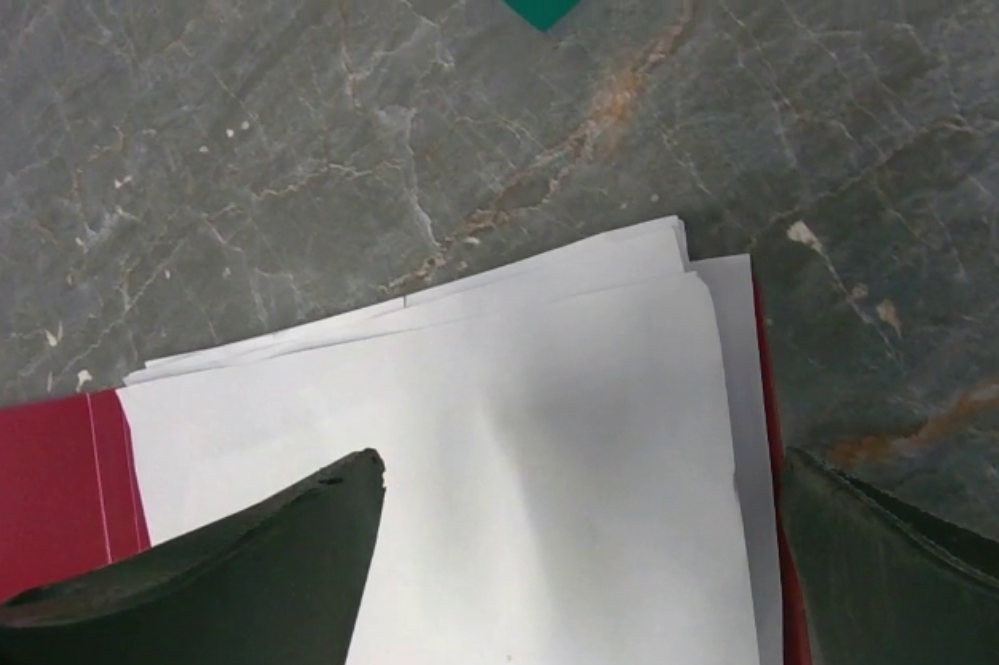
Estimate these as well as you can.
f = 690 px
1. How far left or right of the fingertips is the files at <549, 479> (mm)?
left 8
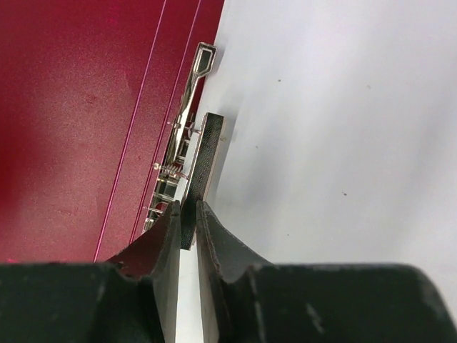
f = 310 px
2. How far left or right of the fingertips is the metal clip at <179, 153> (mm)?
left 5
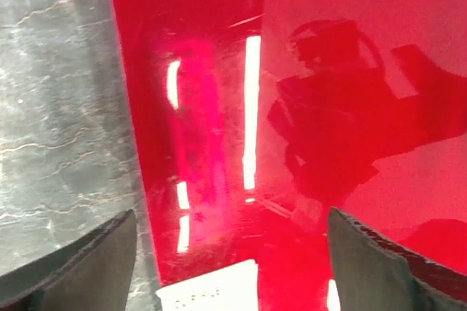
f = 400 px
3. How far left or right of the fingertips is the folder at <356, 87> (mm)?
right 71
